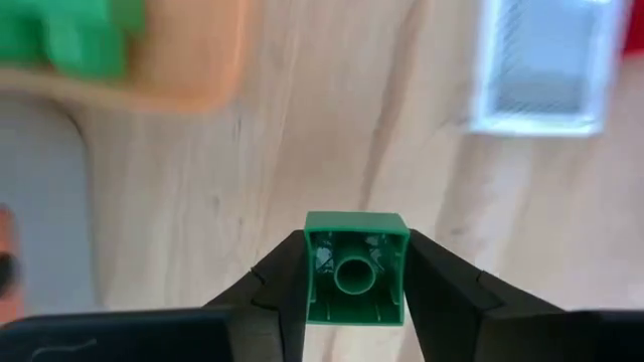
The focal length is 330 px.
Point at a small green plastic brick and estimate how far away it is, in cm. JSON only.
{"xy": [86, 46], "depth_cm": 12.5}
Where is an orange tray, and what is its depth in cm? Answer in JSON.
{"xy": [188, 51], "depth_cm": 14.9}
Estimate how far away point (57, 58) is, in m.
0.13
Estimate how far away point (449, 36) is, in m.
0.16
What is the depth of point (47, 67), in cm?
14.1
